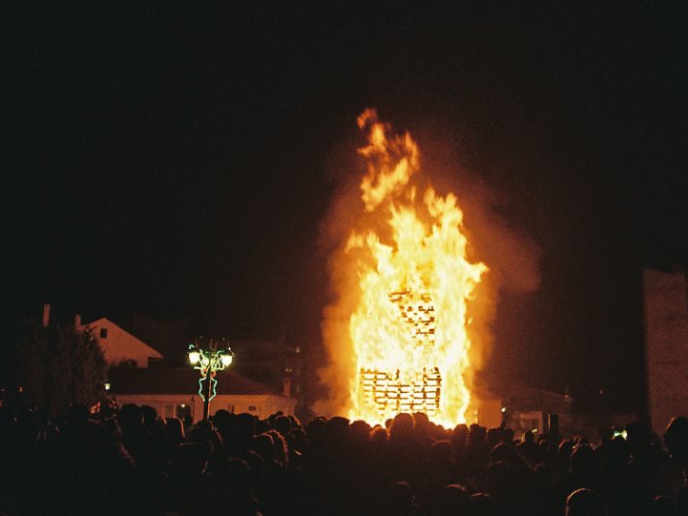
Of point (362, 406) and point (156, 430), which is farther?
point (362, 406)

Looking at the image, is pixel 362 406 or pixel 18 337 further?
pixel 18 337

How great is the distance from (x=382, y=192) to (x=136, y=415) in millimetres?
19850

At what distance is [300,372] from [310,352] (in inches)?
89.0

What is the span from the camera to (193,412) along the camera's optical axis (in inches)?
1726

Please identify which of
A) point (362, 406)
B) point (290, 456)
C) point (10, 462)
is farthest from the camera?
point (362, 406)

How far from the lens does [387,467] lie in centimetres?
923

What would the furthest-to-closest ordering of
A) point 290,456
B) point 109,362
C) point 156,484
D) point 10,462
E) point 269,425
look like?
point 109,362
point 269,425
point 290,456
point 10,462
point 156,484

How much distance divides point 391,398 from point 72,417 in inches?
540

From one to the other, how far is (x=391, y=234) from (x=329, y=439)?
717 inches

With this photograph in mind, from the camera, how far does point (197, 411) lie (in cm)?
4622

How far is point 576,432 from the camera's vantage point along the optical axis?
52156 millimetres

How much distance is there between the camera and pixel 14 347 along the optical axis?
38843mm

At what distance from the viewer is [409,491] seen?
647 cm

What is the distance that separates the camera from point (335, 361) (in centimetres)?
5355

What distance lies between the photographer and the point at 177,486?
6.70 metres

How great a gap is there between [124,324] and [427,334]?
133 feet

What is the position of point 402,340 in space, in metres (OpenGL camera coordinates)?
(1.65, -2.32, -24.18)

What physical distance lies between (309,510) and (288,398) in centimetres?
4415

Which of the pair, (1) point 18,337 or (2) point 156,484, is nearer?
(2) point 156,484

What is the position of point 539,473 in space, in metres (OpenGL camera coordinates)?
(1.71, -1.88, -7.42)

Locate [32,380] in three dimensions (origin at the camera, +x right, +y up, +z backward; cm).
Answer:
(-1414, -556, -3939)

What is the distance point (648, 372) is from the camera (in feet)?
162
